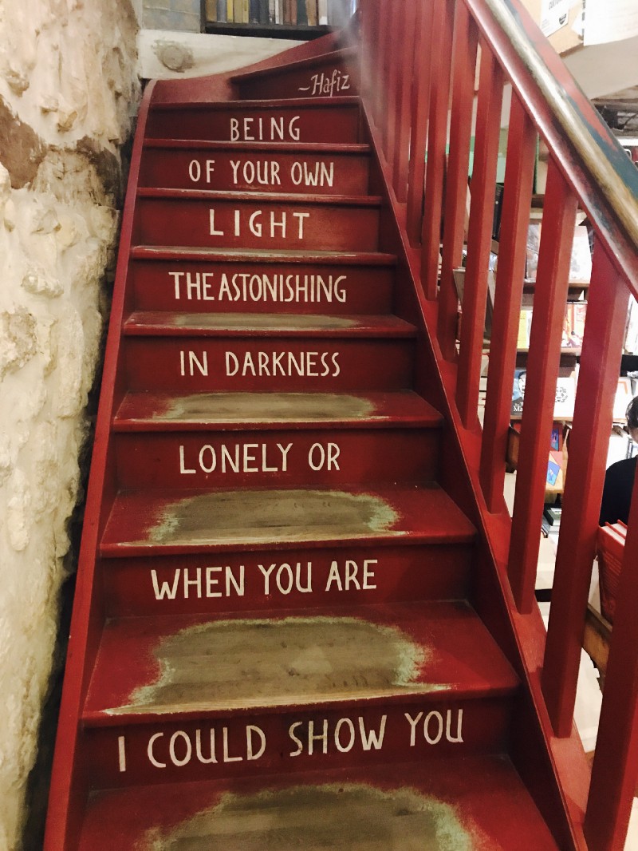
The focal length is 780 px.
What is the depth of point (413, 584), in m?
1.50
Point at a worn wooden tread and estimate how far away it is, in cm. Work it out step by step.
Location: (294, 661)
Edge pixels: (93, 671), (498, 651)
Apparent size = sqrt((498 - 93)**2 + (671 - 651)**2) = 405 px
True size ~ 69.3 cm
Depth = focal length * true size / apparent size = 780 * 69.3 / 405 = 133.5 cm
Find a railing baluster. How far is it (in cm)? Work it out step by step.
Location: (583, 487)
Edge pixels: (556, 732), (603, 248)
Apparent size = sqrt((603 - 556)**2 + (732 - 248)**2) = 486 px
True size ~ 72.7 cm
Depth = focal length * true size / apparent size = 780 * 72.7 / 486 = 116.7 cm
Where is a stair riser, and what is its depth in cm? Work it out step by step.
Location: (296, 742)
Edge pixels: (88, 758), (507, 721)
Apparent size = sqrt((507 - 88)**2 + (758 - 721)**2) = 421 px
True size ~ 69.6 cm
Depth = focal length * true size / apparent size = 780 * 69.6 / 421 = 129.0 cm
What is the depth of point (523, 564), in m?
1.32
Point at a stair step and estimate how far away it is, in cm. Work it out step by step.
Location: (328, 813)
Edge pixels: (86, 820), (532, 806)
Apparent size = sqrt((532 - 86)**2 + (820 - 806)**2) = 446 px
True size ~ 70.3 cm
Depth = focal length * true size / apparent size = 780 * 70.3 / 446 = 122.9 cm
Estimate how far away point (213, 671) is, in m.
1.30
